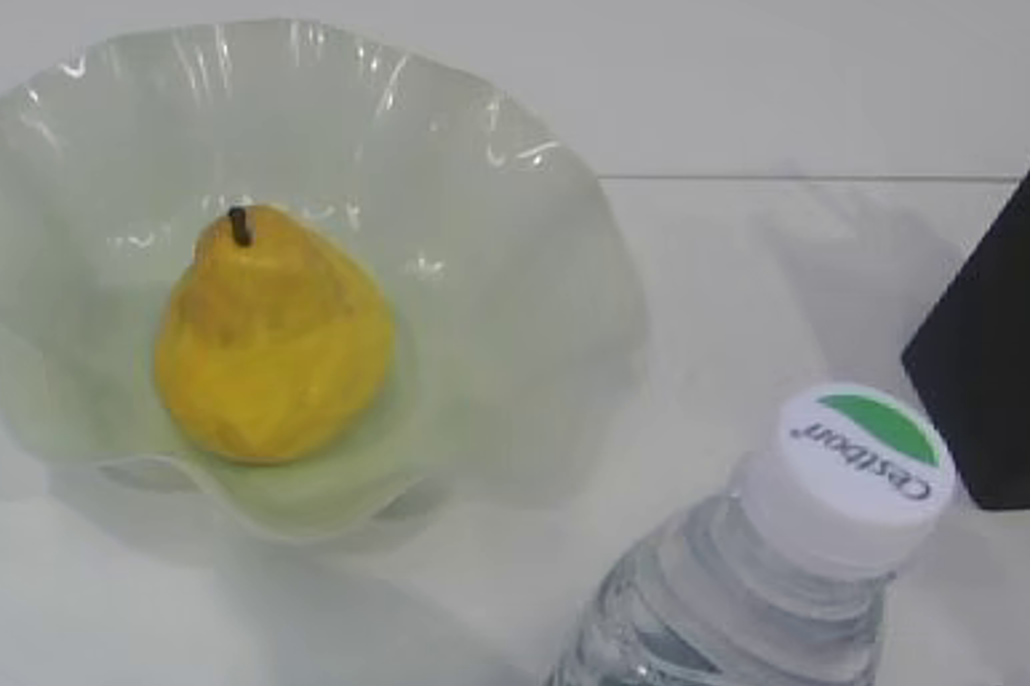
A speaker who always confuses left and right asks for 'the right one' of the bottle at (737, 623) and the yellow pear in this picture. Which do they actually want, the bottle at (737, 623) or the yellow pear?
the yellow pear

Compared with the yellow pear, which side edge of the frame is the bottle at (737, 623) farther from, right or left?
left

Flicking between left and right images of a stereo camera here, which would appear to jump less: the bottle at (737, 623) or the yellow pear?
the yellow pear

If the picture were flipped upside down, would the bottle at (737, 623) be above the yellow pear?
yes

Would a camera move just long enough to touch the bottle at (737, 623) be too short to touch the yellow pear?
yes

